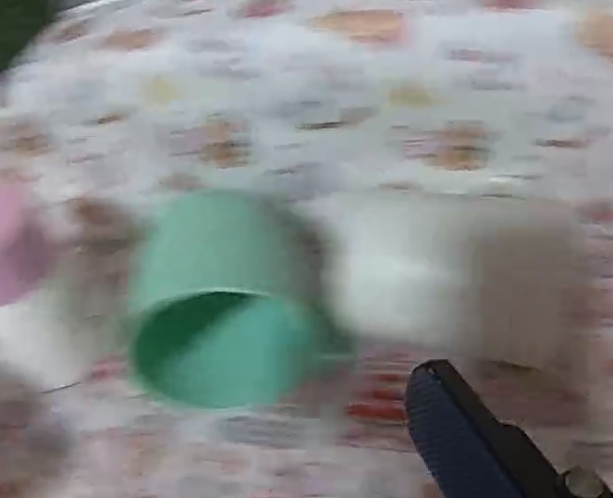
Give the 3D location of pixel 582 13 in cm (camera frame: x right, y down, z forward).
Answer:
(13.7, -10.4, 23.1)

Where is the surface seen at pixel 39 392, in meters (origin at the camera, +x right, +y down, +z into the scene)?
(-0.155, 0.089, 0.305)

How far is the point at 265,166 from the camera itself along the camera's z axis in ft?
1.05

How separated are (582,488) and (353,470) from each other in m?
0.19

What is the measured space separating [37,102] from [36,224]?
0.279 ft

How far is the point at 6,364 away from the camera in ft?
1.06

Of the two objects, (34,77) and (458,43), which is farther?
(34,77)

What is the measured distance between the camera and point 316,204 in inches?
13.32

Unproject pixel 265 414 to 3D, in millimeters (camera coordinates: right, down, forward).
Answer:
(-18, 84, 282)

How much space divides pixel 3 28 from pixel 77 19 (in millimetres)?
54

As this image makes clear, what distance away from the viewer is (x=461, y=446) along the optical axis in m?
0.10

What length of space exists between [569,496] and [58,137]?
1.085 ft

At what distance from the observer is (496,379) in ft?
0.90

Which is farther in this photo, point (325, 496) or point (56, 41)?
point (56, 41)

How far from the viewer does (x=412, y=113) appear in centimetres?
27.9

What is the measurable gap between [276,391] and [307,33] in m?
0.18

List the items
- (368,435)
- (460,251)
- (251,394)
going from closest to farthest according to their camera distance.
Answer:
(460,251) → (368,435) → (251,394)

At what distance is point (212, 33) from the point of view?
0.27m

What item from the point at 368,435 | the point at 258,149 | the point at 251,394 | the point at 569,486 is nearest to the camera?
the point at 569,486

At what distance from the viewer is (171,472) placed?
0.860ft

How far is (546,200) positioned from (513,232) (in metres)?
0.09

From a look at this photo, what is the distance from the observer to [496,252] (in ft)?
0.79

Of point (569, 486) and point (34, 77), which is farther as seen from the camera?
point (34, 77)
